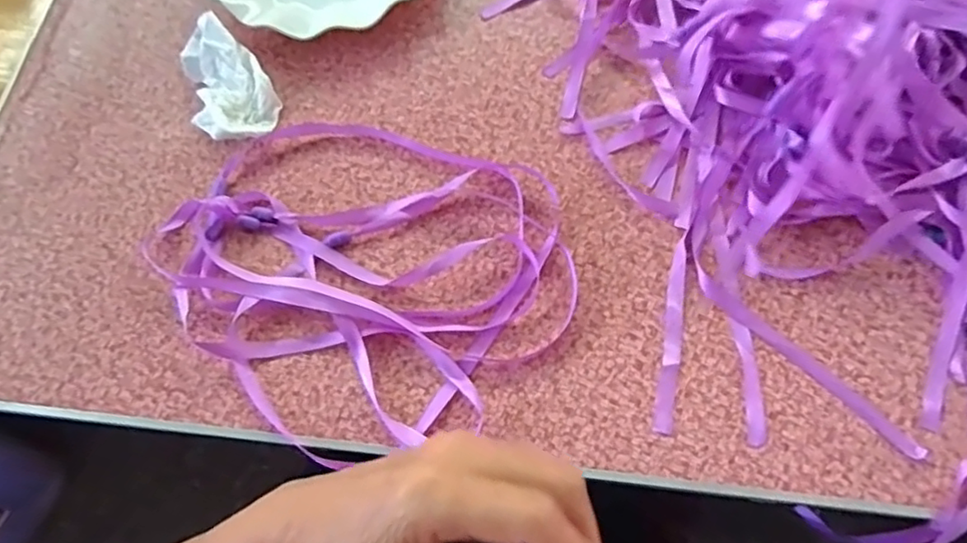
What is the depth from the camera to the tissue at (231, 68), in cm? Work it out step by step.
Opposite edges: (212, 12), (212, 139)
True span across the view ~ 9.4 cm
Span in pixels = 139 - 12 = 127 px
Focal length ~ 640 px
Distance from the camera = focal length * true span / span in pixels = 640 * 9.4 / 127 = 47.4 cm
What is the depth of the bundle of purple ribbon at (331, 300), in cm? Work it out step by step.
Opposite edges: (142, 256), (571, 256)
True span across the view ~ 28.3 cm
Span in pixels = 571 - 142 = 429 px
Distance from the camera = focal length * true span / span in pixels = 640 * 28.3 / 429 = 42.2 cm
